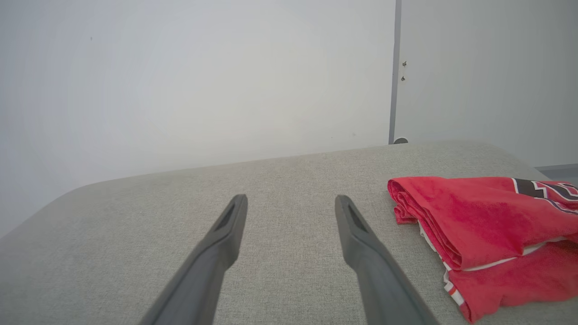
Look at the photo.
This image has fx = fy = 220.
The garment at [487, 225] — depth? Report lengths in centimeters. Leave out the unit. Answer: 21.6
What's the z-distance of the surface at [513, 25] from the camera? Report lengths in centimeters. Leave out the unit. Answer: 51.8
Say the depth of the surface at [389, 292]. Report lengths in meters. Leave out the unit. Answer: 0.065
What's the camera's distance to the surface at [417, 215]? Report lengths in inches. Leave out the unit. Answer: 9.7
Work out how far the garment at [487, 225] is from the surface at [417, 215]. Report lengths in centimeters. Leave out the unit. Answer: 6.4
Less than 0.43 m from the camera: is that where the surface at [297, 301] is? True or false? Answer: True
